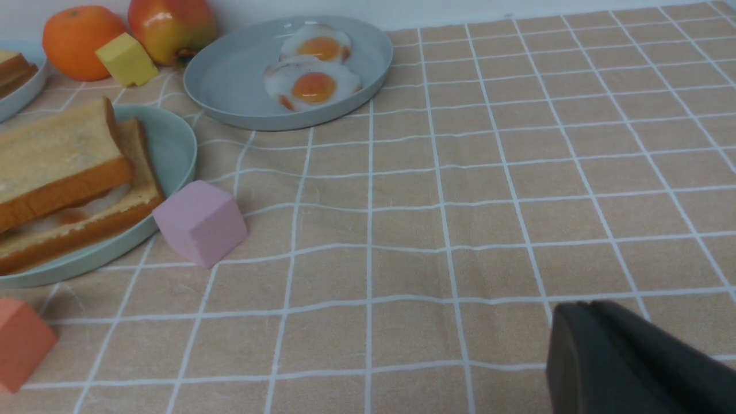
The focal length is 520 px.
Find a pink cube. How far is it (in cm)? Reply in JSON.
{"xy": [198, 217], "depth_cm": 32.3}
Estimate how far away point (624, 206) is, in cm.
35.1
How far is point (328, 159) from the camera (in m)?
0.417
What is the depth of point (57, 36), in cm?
50.9
